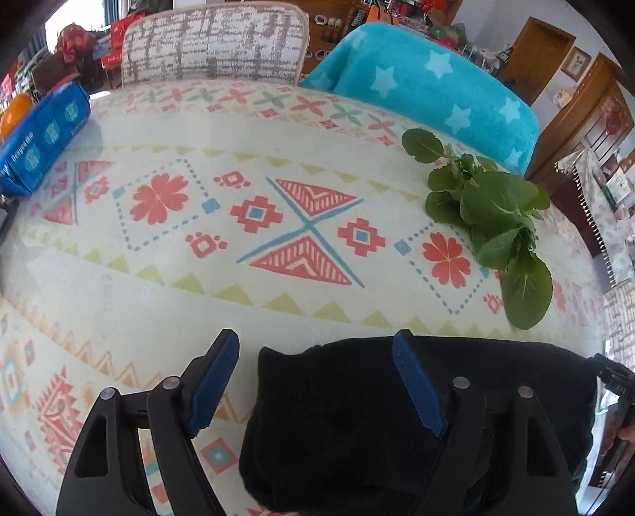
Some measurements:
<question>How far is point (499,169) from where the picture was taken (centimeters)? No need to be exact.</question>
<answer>31 centimeters.</answer>
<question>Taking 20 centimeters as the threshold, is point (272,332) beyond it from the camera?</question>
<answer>No.</answer>
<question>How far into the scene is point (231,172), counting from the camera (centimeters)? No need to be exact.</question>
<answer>18 centimeters.</answer>
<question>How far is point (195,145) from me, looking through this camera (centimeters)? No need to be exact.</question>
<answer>19 centimeters.</answer>
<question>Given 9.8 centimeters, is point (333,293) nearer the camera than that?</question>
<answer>No.</answer>
